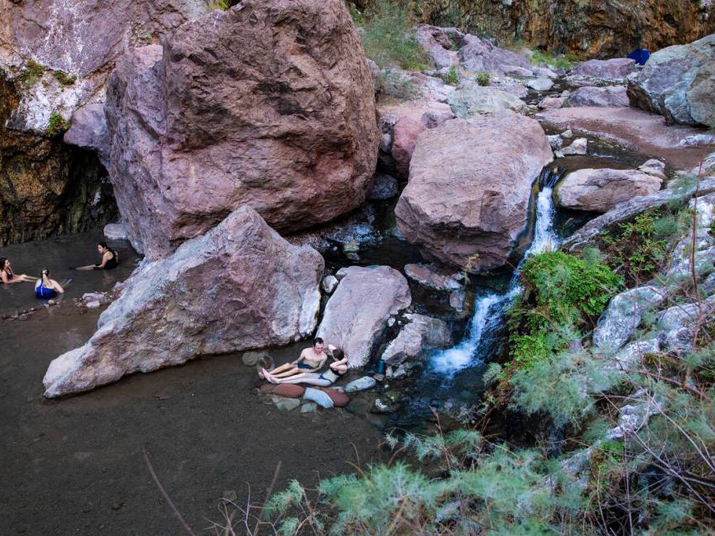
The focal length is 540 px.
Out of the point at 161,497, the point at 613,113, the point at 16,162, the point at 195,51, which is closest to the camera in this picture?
the point at 161,497

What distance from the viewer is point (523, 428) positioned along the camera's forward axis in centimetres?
506

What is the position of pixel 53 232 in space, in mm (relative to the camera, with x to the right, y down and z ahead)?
(-5871, -681, 10277)

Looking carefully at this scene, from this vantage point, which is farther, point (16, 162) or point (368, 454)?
point (16, 162)

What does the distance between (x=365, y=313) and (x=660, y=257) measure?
347 centimetres

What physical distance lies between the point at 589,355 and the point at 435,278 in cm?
455

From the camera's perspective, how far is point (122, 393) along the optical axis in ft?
20.2

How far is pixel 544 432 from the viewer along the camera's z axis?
15.7ft

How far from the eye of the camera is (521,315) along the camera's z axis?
6326 millimetres

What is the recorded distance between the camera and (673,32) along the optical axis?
20.6 m

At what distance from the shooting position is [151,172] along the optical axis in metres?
8.08

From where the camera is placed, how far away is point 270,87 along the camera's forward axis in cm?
772

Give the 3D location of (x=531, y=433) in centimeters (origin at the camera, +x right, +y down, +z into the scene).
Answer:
(158, 151, 494)

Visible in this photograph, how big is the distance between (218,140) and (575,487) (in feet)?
22.0

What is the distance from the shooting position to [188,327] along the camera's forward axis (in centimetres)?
671

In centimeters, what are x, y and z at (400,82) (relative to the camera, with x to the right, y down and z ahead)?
(98, -428, 1244)

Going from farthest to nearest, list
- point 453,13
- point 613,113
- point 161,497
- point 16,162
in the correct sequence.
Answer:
point 453,13 → point 613,113 → point 16,162 → point 161,497

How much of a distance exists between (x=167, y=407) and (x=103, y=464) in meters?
0.94

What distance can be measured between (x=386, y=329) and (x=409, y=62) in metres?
9.48

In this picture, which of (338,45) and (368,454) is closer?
(368,454)

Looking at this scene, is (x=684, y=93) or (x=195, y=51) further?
(x=684, y=93)

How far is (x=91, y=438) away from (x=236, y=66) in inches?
200

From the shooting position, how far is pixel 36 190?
32.3 feet
